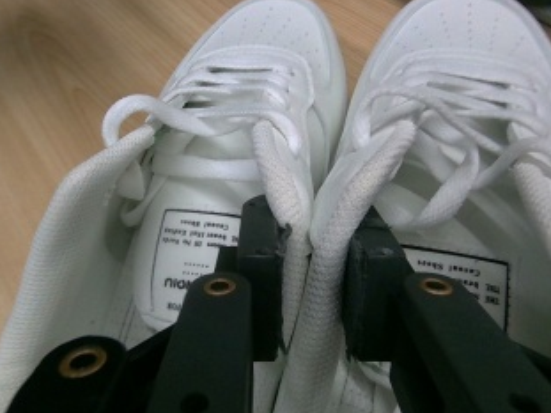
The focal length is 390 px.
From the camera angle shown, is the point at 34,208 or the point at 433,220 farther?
the point at 34,208

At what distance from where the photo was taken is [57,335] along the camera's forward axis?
92 millimetres

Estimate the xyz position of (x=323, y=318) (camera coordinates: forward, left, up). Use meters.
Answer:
(0.092, -0.011, -0.026)

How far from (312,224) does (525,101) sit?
0.257 feet

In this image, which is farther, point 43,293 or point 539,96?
point 539,96

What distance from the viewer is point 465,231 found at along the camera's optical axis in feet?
0.392

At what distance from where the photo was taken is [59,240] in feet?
0.304

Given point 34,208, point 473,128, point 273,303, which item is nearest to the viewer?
point 273,303

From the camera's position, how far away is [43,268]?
0.297ft

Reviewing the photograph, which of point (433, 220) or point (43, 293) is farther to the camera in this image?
point (433, 220)

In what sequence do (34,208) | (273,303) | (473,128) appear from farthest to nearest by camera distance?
(34,208) → (473,128) → (273,303)

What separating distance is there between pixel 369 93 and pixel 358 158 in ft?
0.140

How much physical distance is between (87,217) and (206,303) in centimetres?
5.0

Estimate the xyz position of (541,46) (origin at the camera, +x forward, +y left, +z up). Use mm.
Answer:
(163, -113, 68)

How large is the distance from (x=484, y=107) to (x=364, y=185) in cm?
5.5

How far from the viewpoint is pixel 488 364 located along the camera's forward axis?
5.3 cm

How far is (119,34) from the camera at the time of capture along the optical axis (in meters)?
0.297

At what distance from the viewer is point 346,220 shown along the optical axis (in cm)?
9.0

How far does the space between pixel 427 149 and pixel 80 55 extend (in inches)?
11.01

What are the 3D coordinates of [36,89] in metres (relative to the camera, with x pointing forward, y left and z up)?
(0.286, 0.179, 0.088)

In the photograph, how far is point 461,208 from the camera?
0.121 metres

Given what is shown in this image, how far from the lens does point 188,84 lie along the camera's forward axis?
15.5 cm

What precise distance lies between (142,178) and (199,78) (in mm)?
54
